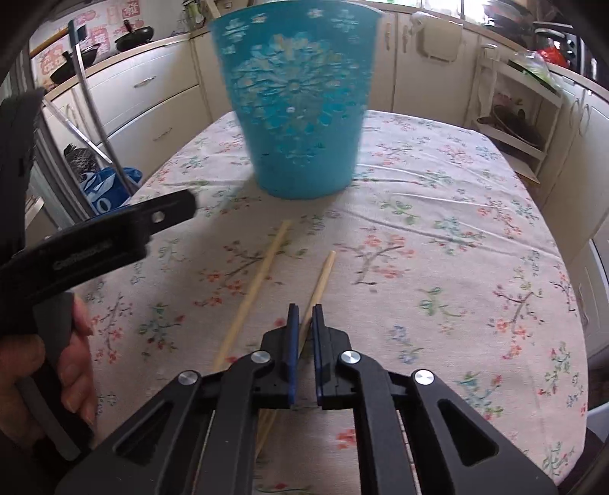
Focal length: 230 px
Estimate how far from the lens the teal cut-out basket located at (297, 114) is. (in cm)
About 13.5 cm
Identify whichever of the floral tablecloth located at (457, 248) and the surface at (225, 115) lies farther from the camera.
The surface at (225, 115)
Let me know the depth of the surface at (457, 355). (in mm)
About 106 mm
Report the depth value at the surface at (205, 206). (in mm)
About 204 mm
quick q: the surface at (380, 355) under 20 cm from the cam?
Yes
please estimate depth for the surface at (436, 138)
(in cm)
About 27.3 cm
